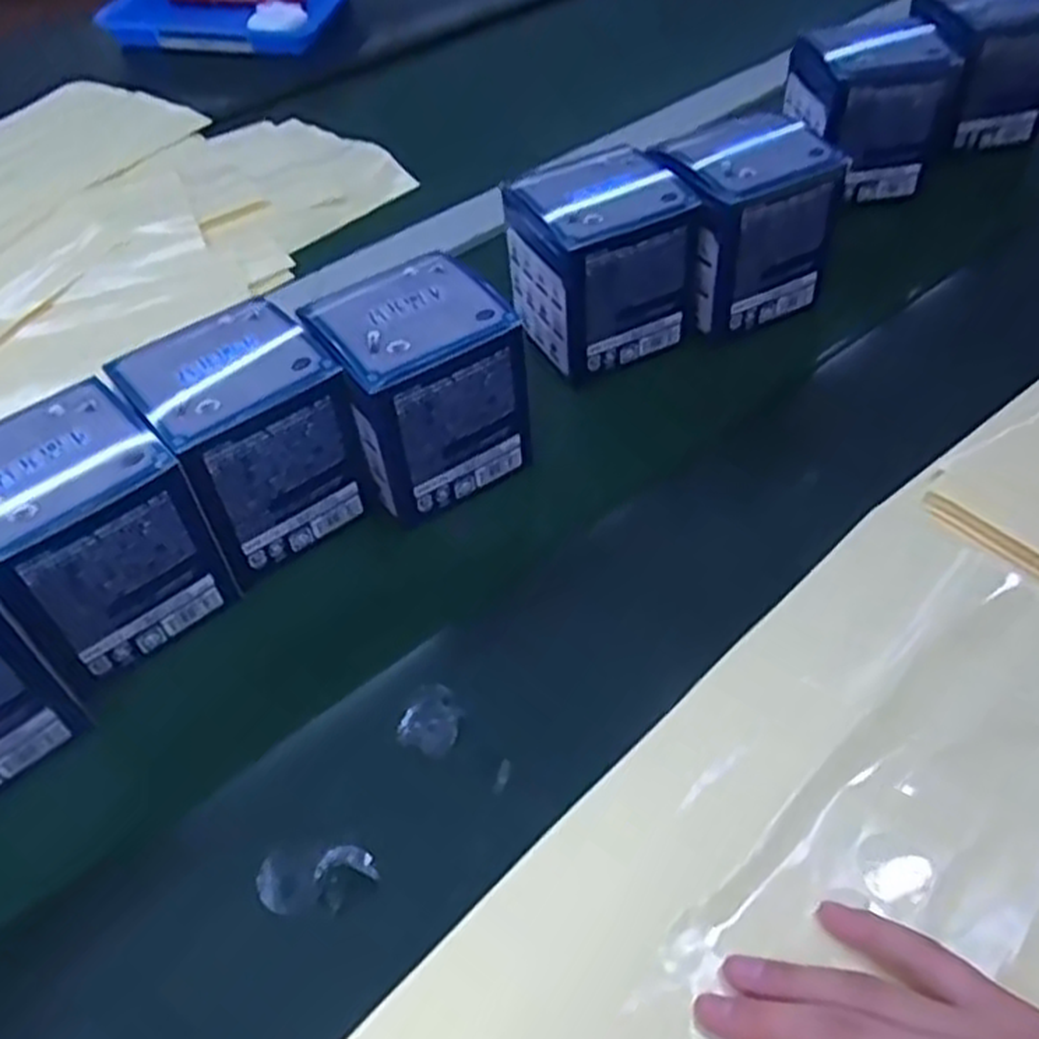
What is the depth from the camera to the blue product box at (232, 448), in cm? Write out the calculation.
Edges: (195, 323), (331, 536)
True size across the view ~ 12.0 cm
Size in the image = sqrt((331 - 195)**2 + (536 - 323)**2) = 253 px
Focal length ~ 880 px
Depth = focal length * true size / size in the image = 880 * 12.0 / 253 = 41.7 cm
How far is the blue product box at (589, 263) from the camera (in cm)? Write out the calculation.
Edges: (601, 152), (601, 373)
True size across the view ~ 12.4 cm
Size in the image = 373 - 152 = 221 px
Depth = focal length * true size / size in the image = 880 * 12.4 / 221 = 49.4 cm
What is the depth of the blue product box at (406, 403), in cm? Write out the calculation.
Edges: (388, 270), (484, 489)
True size across the view ~ 11.7 cm
Size in the image = sqrt((484 - 388)**2 + (489 - 270)**2) = 239 px
Depth = focal length * true size / size in the image = 880 * 11.7 / 239 = 43.1 cm
